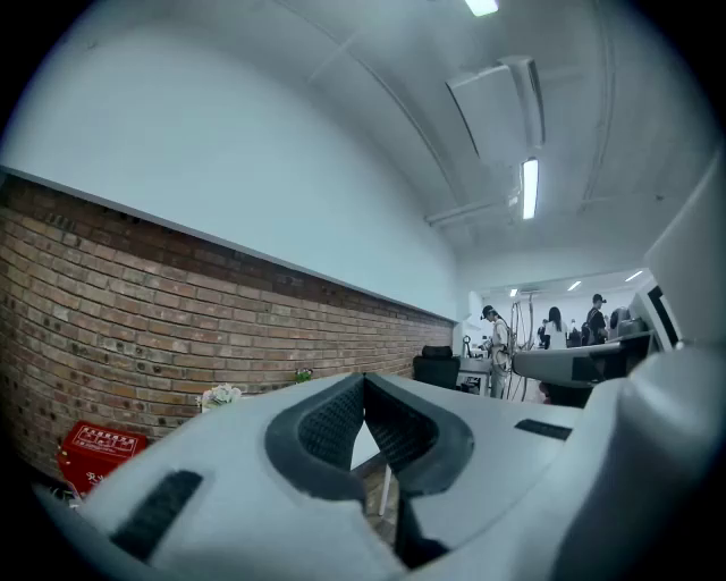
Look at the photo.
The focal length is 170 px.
[request] How much distance separates the camera from the point at (280, 325)? A rough figure will do.
[reply] approximately 0.9 metres
[request] I'd like the distance from the camera to the point at (207, 243). A rough figure will do.
[reply] approximately 0.6 metres
[request] What's the additional depth of the point at (469, 171) compared with the point at (349, 395)? A rough figure will do.
[reply] approximately 1.9 metres
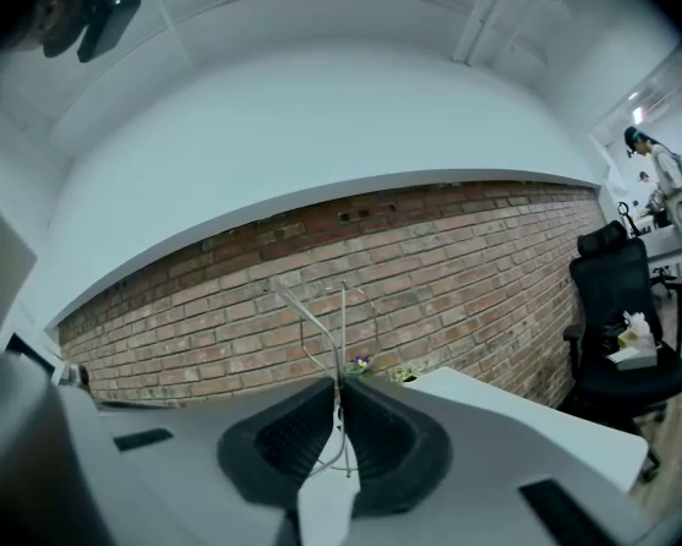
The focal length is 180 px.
[request] How much distance separates the camera from the point at (363, 181)? A rough figure will do.
[reply] approximately 0.6 metres
[request] I'd like the distance from the camera to the point at (367, 195). A rough figure will do.
[reply] approximately 0.7 metres
